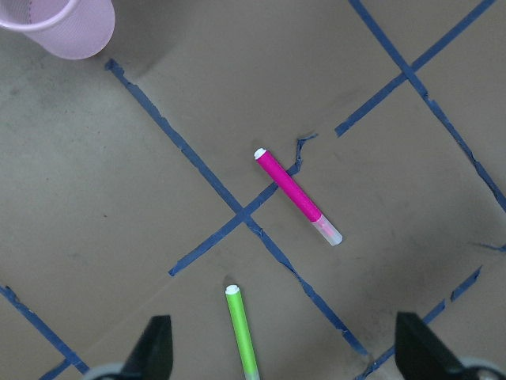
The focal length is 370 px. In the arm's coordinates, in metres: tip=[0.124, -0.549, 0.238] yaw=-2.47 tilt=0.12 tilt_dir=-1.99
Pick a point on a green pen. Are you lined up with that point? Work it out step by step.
Green pen: at (232, 293)
Going straight down, the gripper lands at: (243, 235)
Error right in the image ~ -0.013 m
Error up in the image ~ -0.060 m
Image right, in the arm's axes = (cos(yaw), sin(yaw)) = (cos(-2.47), sin(-2.47)) = (-0.783, -0.622)
Image up, in the arm's axes = (-sin(yaw), cos(yaw)) = (0.622, -0.783)
Move = error right * image right + error up * image up = -0.013 * (-0.783, -0.622) + (-0.060) * (0.622, -0.783) = (-0.027, 0.055) m
New position = tip + move = (0.124, -0.549) + (-0.027, 0.055) = (0.097, -0.494) m
Length of the move = sqrt((-0.027)**2 + 0.055**2) = 0.061 m
Lined up (within 0.02 m)? 0.061 >= 0.02, so no
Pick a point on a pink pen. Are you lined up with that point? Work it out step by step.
Pink pen: at (264, 157)
Going straight down, the gripper lands at: (243, 235)
Error right in the image ~ 0.023 m
Error up in the image ~ 0.083 m
Image right, in the arm's axes = (cos(yaw), sin(yaw)) = (cos(-2.47), sin(-2.47)) = (-0.783, -0.622)
Image up, in the arm's axes = (-sin(yaw), cos(yaw)) = (0.622, -0.783)
Move = error right * image right + error up * image up = 0.023 * (-0.783, -0.622) + 0.083 * (0.622, -0.783) = (0.034, -0.079) m
New position = tip + move = (0.124, -0.549) + (0.034, -0.079) = (0.158, -0.628) m
Length of the move = sqrt(0.034**2 + (-0.079)**2) = 0.086 m
Lined up (within 0.02 m)? 0.086 >= 0.02, so no
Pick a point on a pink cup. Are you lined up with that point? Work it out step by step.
Pink cup: at (73, 29)
Going straight down, the gripper lands at: (243, 235)
Error right in the image ~ -0.142 m
Error up in the image ~ 0.187 m
Image right, in the arm's axes = (cos(yaw), sin(yaw)) = (cos(-2.47), sin(-2.47)) = (-0.783, -0.622)
Image up, in the arm's axes = (-sin(yaw), cos(yaw)) = (0.622, -0.783)
Move = error right * image right + error up * image up = -0.142 * (-0.783, -0.622) + 0.187 * (0.622, -0.783) = (0.227, -0.058) m
New position = tip + move = (0.124, -0.549) + (0.227, -0.058) = (0.351, -0.607) m
Length of the move = sqrt(0.227**2 + (-0.058)**2) = 0.234 m
Lined up (within 0.02 m)? 0.234 >= 0.02, so no
